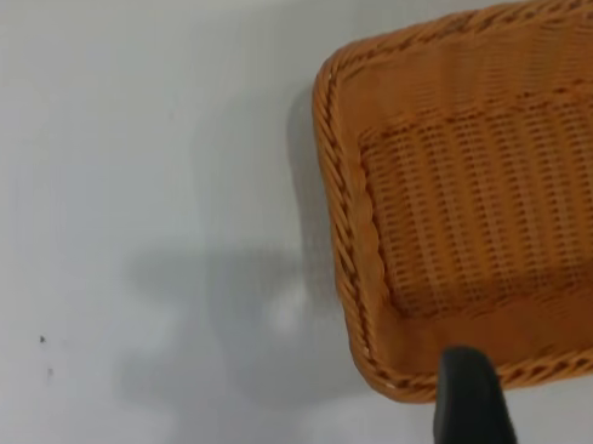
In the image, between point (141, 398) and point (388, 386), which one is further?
point (141, 398)

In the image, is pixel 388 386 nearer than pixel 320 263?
Yes

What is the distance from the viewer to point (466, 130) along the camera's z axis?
0.496 metres

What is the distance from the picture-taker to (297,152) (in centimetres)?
50.1

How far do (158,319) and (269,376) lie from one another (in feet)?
0.267

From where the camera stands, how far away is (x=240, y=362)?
1.593ft

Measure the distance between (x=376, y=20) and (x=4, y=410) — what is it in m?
0.352

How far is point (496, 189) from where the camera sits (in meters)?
0.493

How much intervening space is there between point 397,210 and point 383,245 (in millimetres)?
25

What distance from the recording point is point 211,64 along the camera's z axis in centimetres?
50.4

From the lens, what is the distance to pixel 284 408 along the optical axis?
0.484m

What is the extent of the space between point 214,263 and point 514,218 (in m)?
0.202

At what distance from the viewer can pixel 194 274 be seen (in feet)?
1.606

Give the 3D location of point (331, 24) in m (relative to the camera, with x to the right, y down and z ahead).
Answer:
(0.024, -0.135, 0.512)

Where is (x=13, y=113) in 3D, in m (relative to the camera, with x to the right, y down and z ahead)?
(-0.182, -0.070, 0.493)

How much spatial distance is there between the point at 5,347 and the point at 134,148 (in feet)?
0.490

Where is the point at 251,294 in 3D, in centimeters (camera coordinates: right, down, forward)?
(-3.0, 4.8, 49.0)

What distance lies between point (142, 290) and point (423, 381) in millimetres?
196

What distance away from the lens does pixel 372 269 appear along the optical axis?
476 millimetres

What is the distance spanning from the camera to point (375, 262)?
18.88 inches
